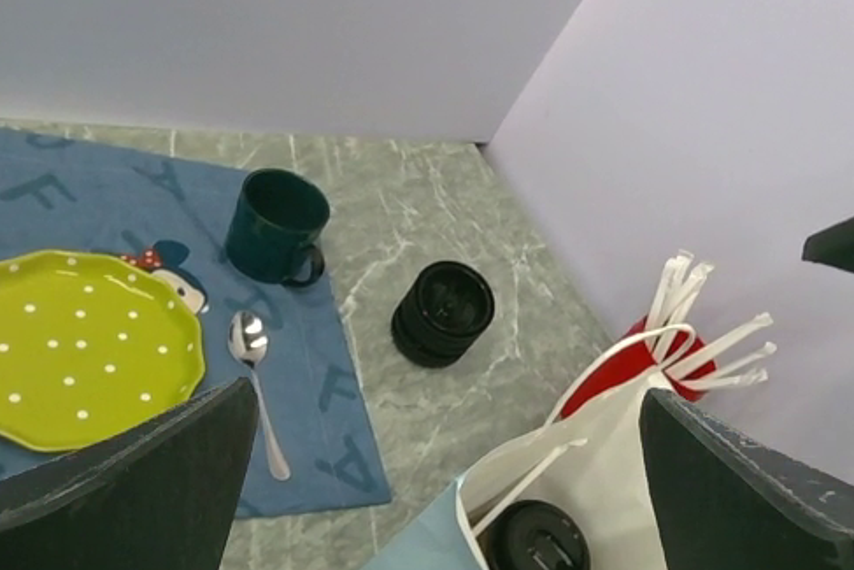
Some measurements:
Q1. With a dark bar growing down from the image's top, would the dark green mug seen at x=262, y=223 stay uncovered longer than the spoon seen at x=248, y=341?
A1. No

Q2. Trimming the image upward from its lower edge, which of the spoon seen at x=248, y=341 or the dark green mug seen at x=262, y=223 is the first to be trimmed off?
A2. The spoon

